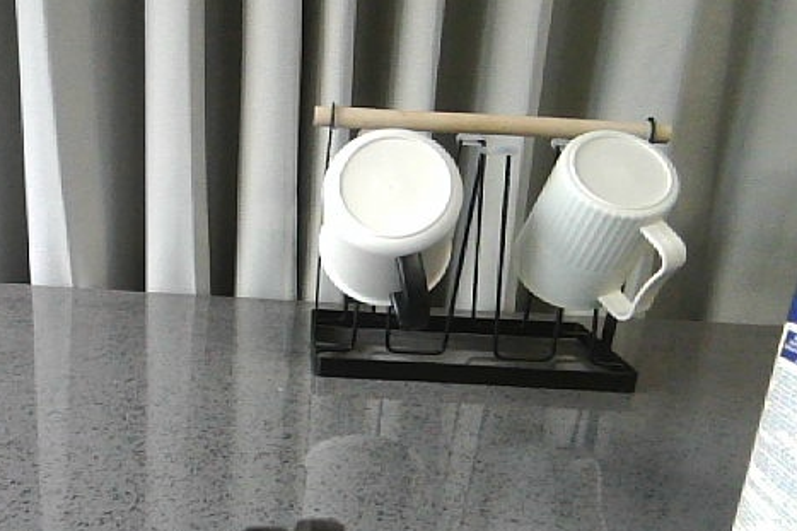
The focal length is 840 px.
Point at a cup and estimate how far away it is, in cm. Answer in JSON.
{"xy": [608, 193], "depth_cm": 51.4}
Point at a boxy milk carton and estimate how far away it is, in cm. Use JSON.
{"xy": [794, 518], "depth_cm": 34.9}
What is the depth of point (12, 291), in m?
0.740
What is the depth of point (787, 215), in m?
0.744
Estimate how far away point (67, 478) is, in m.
0.421
